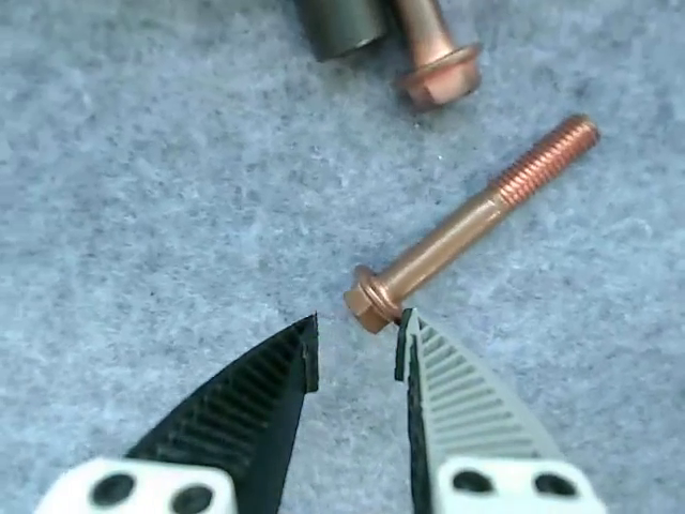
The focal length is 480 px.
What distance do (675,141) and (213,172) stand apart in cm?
11.6

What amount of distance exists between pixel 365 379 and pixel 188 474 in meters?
0.079

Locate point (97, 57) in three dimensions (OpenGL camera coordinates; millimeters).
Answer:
(-58, 47, -114)

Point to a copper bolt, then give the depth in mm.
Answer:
(471, 220), 122 mm

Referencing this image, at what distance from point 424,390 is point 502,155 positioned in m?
0.063

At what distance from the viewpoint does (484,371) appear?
102 millimetres

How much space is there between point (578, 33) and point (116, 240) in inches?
4.96

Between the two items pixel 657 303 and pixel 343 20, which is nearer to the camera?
pixel 343 20

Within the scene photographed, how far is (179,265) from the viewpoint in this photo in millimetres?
133

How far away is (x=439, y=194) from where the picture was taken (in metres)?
0.125

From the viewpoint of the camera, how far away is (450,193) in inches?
4.93

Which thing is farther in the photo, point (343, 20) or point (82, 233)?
point (82, 233)

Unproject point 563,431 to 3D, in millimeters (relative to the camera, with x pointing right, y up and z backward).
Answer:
(69, -55, -152)

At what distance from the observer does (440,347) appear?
11.0cm

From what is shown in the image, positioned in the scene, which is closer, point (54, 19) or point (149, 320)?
point (54, 19)

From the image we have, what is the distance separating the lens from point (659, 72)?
0.114 m

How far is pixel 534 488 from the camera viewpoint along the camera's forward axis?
73 millimetres

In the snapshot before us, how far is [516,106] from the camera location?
0.385 ft
